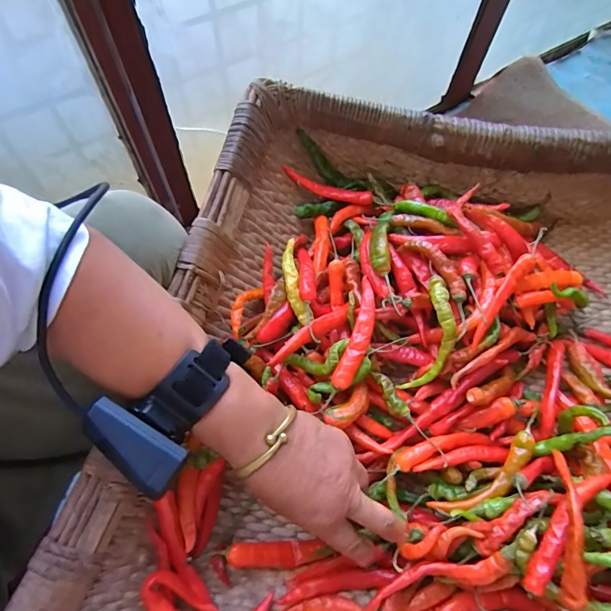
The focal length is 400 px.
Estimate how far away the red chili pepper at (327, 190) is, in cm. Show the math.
Endpoints: (287, 175), (373, 201)
Physical size ≈ 10.1 cm
Apparent size = sqrt((373 - 287)^2 + (201 - 175)^2) = 90 px
Distance from the camera = focal length * physical size / apparent size = 400 * 10.1 / 90 = 44.9 cm
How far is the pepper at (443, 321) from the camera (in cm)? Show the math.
Endpoints: (438, 275), (406, 389)
Physical size ≈ 10.4 cm
Apparent size = sqrt((438 - 406)^2 + (389 - 275)^2) = 118 px
Distance from the camera = focal length * physical size / apparent size = 400 * 10.4 / 118 = 35.3 cm
